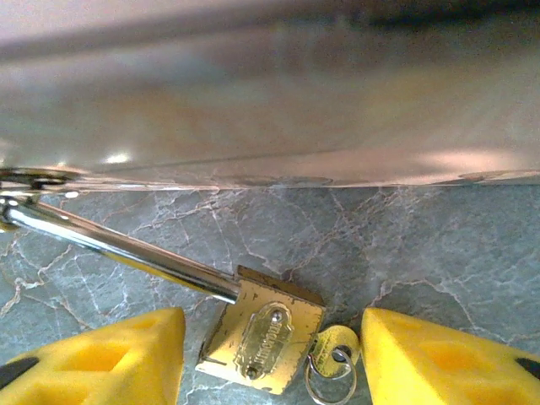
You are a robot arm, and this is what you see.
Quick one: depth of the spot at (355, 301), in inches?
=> 3.7
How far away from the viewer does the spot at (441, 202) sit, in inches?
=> 3.6
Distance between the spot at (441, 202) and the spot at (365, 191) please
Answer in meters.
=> 0.021
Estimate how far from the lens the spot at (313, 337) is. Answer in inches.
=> 3.4
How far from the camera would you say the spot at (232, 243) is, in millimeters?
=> 106
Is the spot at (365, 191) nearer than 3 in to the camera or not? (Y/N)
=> N
